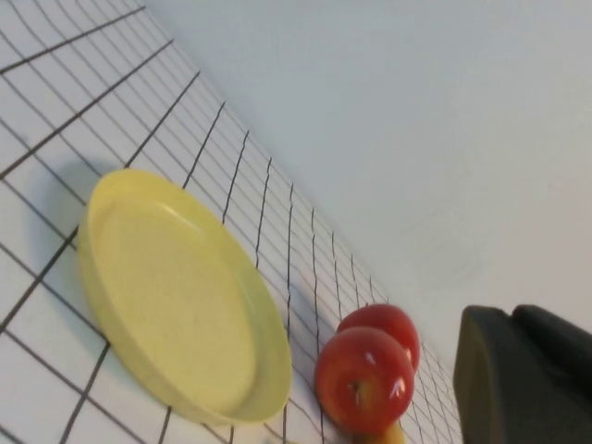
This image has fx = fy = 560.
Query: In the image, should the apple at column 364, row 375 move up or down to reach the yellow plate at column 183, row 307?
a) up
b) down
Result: a
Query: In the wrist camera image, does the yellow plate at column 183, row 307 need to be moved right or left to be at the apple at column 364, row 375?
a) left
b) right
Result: b
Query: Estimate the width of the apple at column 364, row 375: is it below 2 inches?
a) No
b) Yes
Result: a
